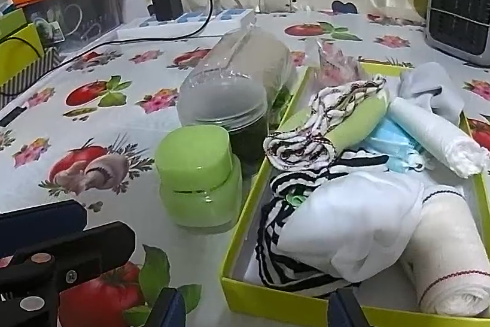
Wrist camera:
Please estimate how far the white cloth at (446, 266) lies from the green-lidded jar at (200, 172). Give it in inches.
The 3D distance between the white cloth at (446, 266) and the green-lidded jar at (200, 172) comes to 5.8 in.
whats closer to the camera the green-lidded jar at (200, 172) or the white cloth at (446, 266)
From the camera's viewpoint, the closer of the green-lidded jar at (200, 172) and the white cloth at (446, 266) is the white cloth.
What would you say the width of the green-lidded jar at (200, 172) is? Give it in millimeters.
To fit around the green-lidded jar at (200, 172), the fingers should spread 53 mm.
